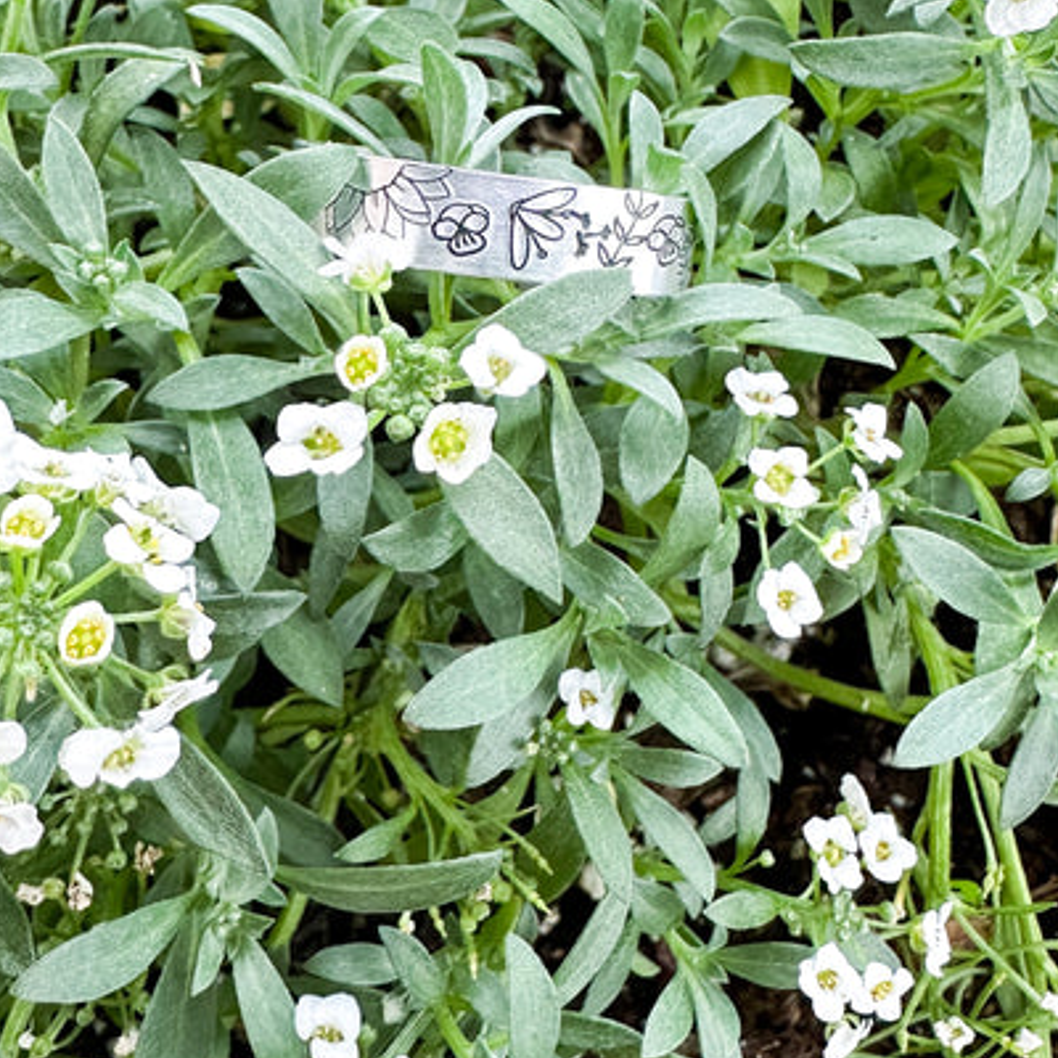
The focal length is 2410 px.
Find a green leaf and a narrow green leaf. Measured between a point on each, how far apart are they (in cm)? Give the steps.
Green leaf: at (392, 884), depth ≈ 16.8 cm
Narrow green leaf: at (101, 956), depth ≈ 16.3 cm
Gap across the image ≈ 2.0 cm
Depth gap = 16.8 - 16.3 = 0.5 cm
Straight-line distance = √(gap across the image² + depth gap²) = √(2.0² + 0.5²) = 2.1 cm
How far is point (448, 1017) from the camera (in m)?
0.17
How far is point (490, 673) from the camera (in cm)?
16.6
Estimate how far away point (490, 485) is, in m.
0.16
